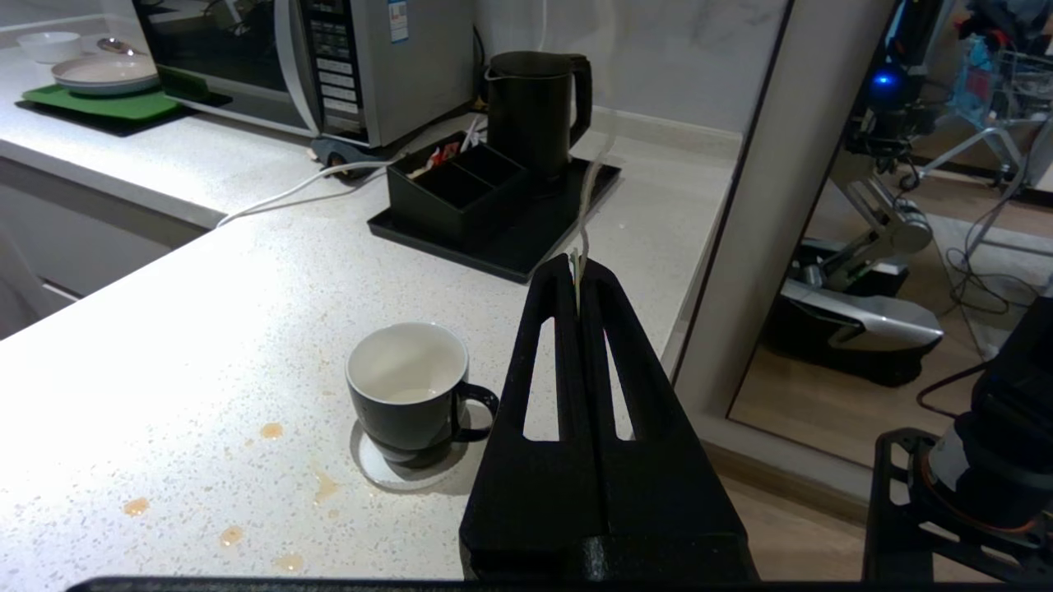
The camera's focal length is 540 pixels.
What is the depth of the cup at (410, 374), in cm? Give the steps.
Physical size ≈ 11.1 cm
Opposite edges: (387, 327), (448, 450)
Size in the image = √((448 − 387)² + (450 − 327)²) = 137 px
Depth = focal length × physical size ÷ size in the image = 540 × 11.1 ÷ 137 = 43.8 cm
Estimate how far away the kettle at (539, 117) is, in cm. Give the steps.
Physical size ≈ 17.5 cm
Opposite edges: (539, 52), (539, 176)
Size in the image = 176 − 52 = 124 px
Depth = focal length × physical size ÷ size in the image = 540 × 17.5 ÷ 124 = 76.2 cm
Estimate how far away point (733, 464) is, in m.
1.41
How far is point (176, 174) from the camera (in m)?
0.83
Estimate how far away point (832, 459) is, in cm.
127.9
